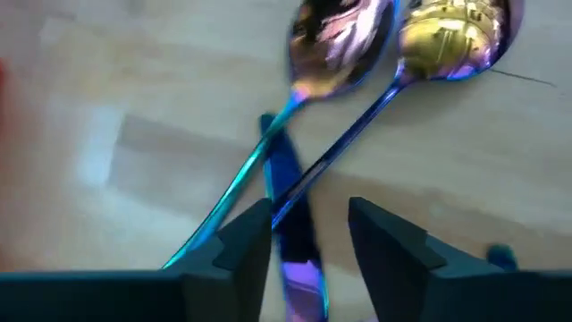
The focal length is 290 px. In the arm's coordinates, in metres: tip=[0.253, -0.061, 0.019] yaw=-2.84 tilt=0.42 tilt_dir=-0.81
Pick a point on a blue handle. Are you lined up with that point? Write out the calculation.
Blue handle: at (290, 201)
Where the gripper would land: (321, 202)
Error right in the picture ≈ -0.014 m
Error up in the picture ≈ 0.000 m
Picture right, in the arm's axes = (cos(yaw), sin(yaw)) = (cos(-2.84), sin(-2.84)) = (-0.955, -0.297)
Picture up, in the arm's axes = (-sin(yaw), cos(yaw)) = (0.297, -0.955)
Move = error right × picture right + error up × picture up = -0.014 × (-0.955, -0.297) + 0.000 × (0.297, -0.955) = (0.013, 0.004) m
Goal = tip + move = (0.253, -0.061) + (0.013, 0.004) = (0.266, -0.057) m
Distance to move = √(0.013² + 0.004²) = 0.014 m
Lined up (within 0.02 m)? 0.014 < 0.02, so yes
